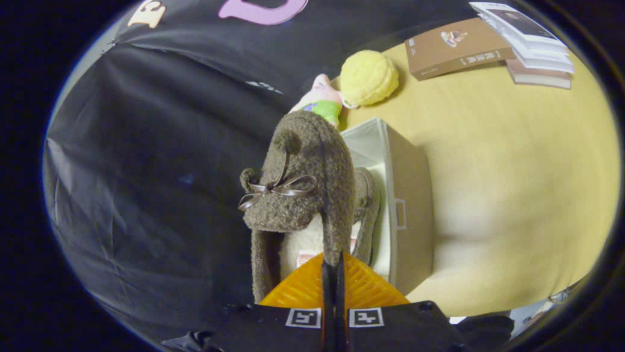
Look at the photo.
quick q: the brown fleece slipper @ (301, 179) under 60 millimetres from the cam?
no

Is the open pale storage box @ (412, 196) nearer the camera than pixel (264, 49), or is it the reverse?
the open pale storage box @ (412, 196)

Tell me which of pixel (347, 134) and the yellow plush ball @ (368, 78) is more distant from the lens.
the yellow plush ball @ (368, 78)

